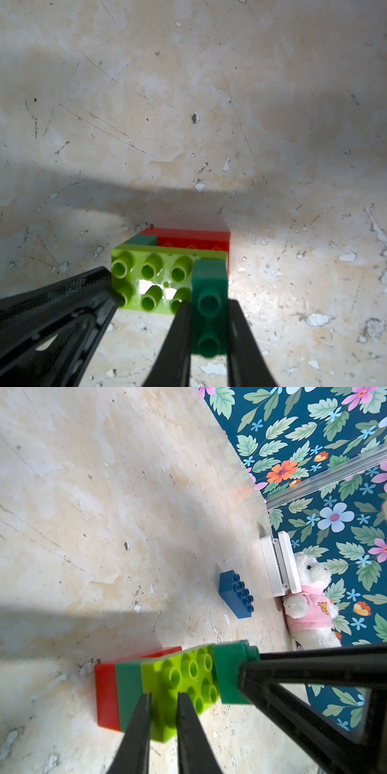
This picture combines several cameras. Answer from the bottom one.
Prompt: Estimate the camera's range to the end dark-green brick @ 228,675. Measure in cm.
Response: 11.7 cm.

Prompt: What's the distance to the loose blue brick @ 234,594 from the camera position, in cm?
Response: 25.5 cm.

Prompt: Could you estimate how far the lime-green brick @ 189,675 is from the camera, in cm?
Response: 9.7 cm.

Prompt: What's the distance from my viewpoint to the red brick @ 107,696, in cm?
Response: 10.8 cm.

